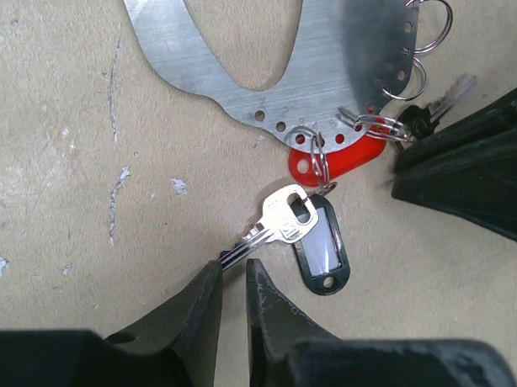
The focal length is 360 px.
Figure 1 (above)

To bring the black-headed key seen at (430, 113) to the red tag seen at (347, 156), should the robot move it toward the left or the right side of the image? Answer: Left.
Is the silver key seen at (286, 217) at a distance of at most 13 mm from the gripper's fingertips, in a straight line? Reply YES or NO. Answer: NO.
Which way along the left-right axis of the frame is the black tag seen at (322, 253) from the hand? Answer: Right.
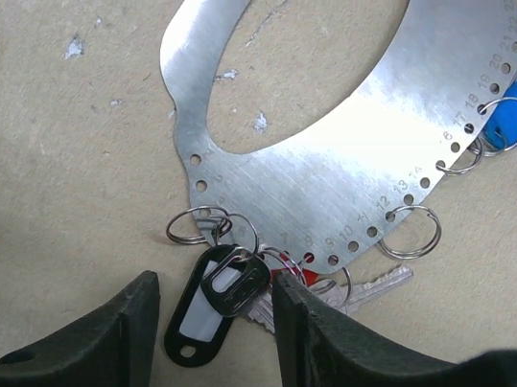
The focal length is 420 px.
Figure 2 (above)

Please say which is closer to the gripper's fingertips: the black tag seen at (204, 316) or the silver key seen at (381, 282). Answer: The black tag.
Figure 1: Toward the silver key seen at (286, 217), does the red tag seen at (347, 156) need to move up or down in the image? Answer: Down.
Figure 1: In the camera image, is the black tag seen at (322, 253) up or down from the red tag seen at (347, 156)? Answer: Down.
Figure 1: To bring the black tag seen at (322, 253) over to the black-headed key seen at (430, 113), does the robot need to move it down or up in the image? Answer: Up.
